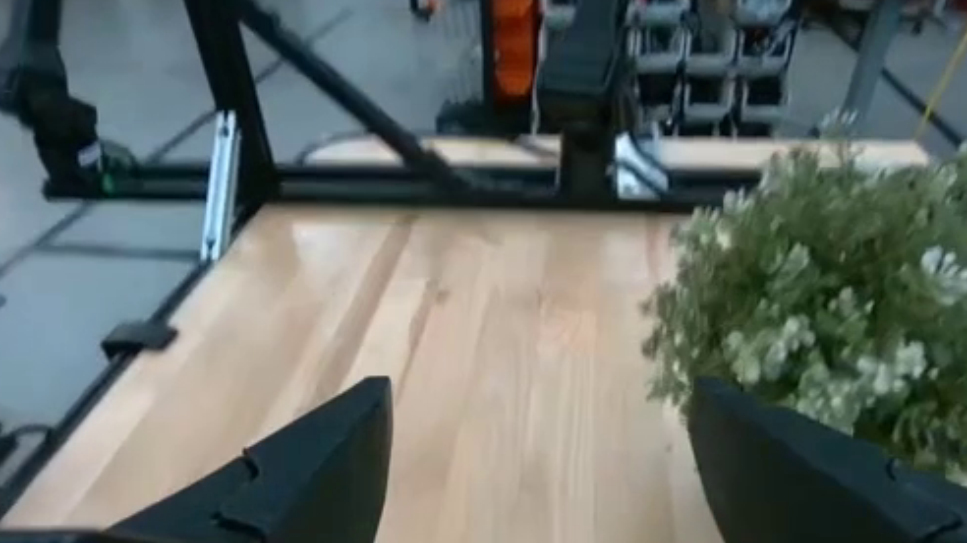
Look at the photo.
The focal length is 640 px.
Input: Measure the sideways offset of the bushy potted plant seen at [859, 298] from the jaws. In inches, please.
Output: Best guess: 5.4 inches to the right.
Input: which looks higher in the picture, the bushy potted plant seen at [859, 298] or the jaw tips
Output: In the picture, the bushy potted plant seen at [859, 298] appears higher than the jaw tips.
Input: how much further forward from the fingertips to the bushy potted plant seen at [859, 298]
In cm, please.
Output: 13.3 centimeters.
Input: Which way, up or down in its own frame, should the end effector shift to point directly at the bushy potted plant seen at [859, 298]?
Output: Go down.
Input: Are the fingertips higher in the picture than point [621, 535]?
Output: Yes.
